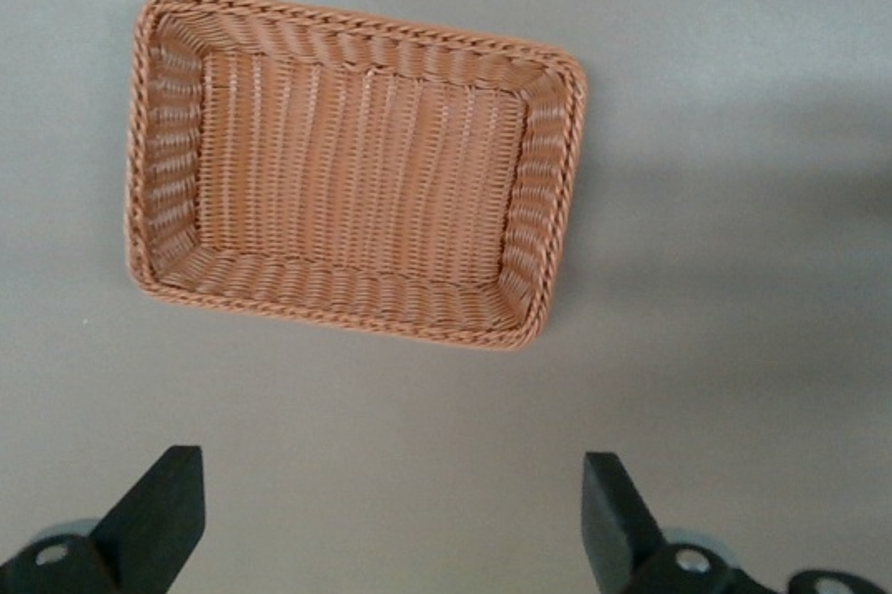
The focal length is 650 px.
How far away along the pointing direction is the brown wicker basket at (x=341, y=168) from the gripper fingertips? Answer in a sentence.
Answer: Only counting the approach direction, the brown wicker basket at (x=341, y=168) is forward of the fingertip plane by 40.6 cm.
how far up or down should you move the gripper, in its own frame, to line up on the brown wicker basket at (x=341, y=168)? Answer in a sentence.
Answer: The up/down move of the end effector in its own frame that lines it up with the brown wicker basket at (x=341, y=168) is 9.2 cm up.
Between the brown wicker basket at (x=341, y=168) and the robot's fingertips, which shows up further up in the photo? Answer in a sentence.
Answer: The brown wicker basket at (x=341, y=168) is further up in the photo.
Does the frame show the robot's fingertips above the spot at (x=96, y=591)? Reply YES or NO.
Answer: YES.
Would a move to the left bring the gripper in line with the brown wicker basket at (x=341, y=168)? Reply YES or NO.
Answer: YES
